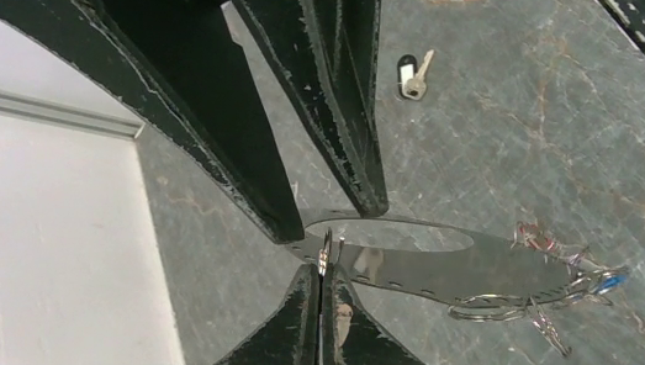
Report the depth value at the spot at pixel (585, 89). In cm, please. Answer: 43.4 cm.
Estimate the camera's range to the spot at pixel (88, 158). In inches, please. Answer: 37.5 in.
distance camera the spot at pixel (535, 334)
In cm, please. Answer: 43.2 cm.
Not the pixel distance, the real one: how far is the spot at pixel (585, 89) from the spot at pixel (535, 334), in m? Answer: 0.205 m.
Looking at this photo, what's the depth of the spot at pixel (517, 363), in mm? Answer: 440 mm.
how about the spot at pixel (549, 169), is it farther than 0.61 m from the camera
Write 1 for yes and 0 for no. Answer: 0
